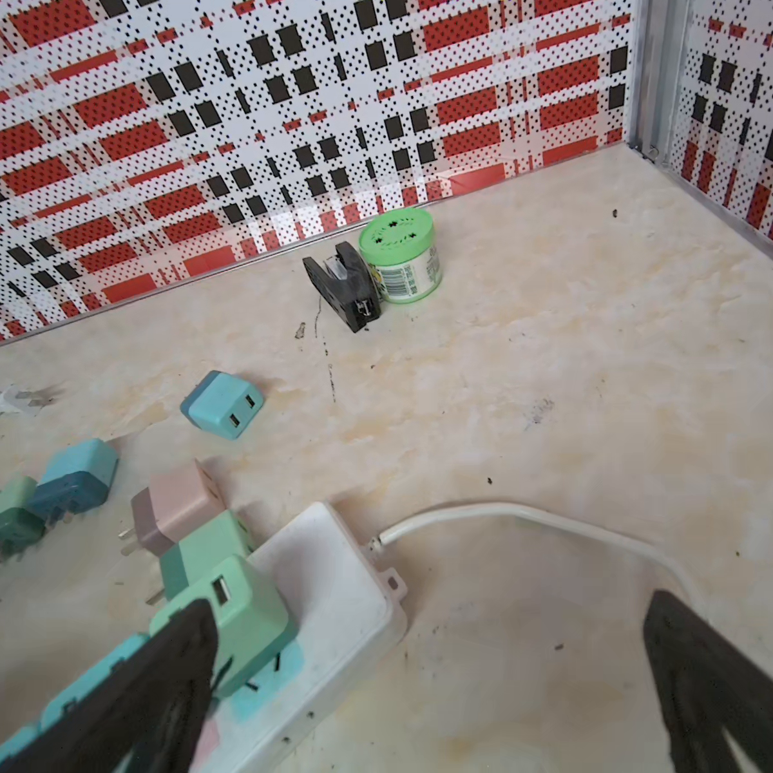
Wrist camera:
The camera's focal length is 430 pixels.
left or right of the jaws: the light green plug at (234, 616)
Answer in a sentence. Compared with the jaws, the light green plug at (234, 616) is off to the left.
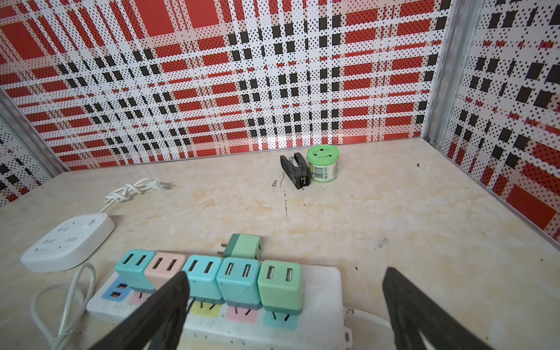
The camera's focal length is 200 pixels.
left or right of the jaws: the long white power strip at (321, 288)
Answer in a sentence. Compared with the jaws, the long white power strip at (321, 288) is off to the right.
